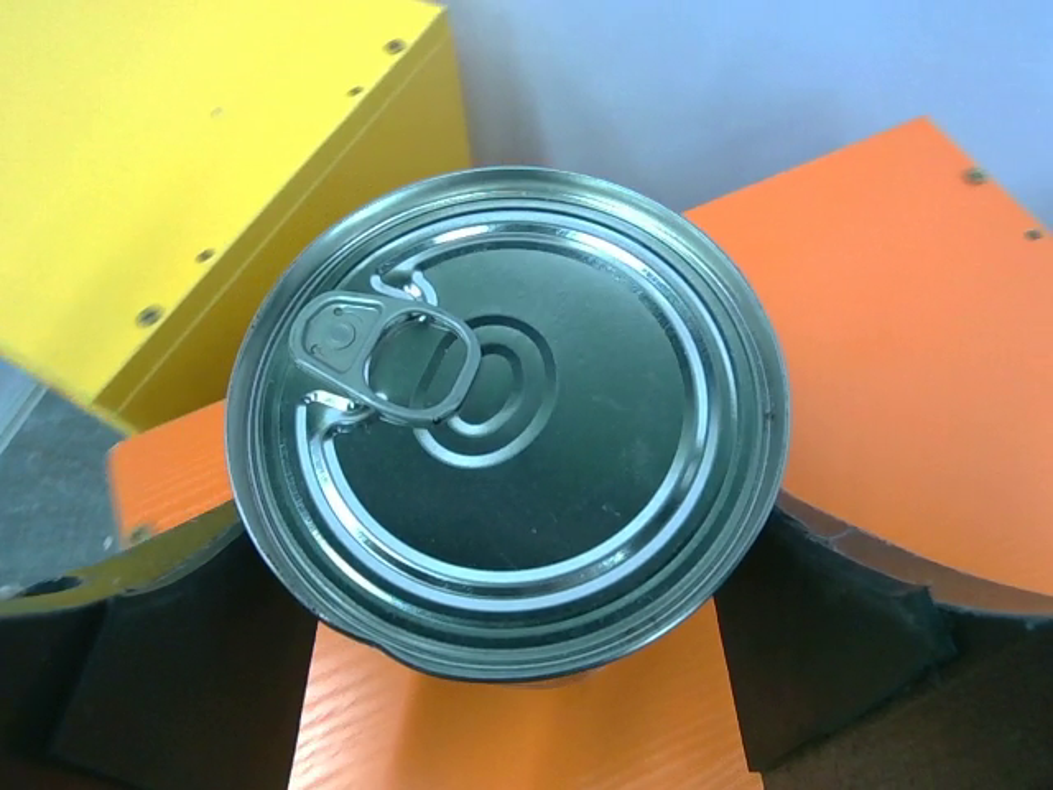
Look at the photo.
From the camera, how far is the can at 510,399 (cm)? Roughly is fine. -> 10
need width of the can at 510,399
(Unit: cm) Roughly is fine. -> 8
